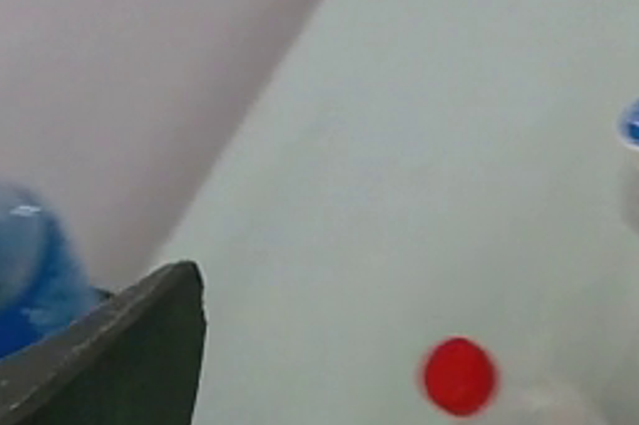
Is the 4.8 centimeters finger gap too small to fit the red cap at x=458, y=371? (yes/no)
Answer:
No.
Identify the direction, left or right, in which the red cap at x=458, y=371 must move to be horizontally centred in the picture.
Answer:
Left.
